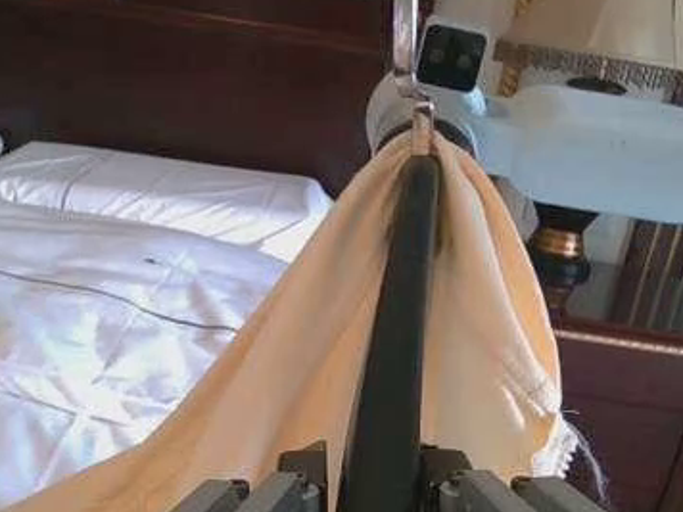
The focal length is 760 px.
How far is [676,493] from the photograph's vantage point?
4.777 feet

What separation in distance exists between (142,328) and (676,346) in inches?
38.42

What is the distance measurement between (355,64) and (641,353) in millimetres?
872

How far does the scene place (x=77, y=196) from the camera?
1.36m

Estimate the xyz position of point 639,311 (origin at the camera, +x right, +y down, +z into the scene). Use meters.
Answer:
(0.581, 0.109, 1.482)

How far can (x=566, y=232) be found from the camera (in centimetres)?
160.0

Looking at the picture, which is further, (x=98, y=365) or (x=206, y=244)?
(x=206, y=244)

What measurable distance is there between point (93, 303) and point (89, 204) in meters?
0.49

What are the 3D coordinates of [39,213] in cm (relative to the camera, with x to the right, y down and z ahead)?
(-47.0, -6.6, 116.7)

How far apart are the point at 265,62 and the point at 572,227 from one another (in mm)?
768

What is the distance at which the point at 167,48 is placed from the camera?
5.661ft

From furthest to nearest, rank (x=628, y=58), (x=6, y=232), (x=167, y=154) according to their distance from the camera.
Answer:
(x=167, y=154)
(x=628, y=58)
(x=6, y=232)

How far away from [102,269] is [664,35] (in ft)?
3.47

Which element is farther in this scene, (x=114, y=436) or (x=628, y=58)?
(x=628, y=58)

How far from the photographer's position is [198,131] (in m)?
1.78

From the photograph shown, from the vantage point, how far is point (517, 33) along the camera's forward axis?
1495 millimetres

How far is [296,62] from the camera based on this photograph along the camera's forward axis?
5.675ft

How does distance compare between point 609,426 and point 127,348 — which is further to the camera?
point 609,426

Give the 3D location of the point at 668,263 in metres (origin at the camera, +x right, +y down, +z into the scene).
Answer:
(0.790, 0.020, 1.843)

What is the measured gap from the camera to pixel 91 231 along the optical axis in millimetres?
1116

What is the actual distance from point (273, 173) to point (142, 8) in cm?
46.7

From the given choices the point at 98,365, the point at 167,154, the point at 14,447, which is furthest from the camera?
the point at 167,154

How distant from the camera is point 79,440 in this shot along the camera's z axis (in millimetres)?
722
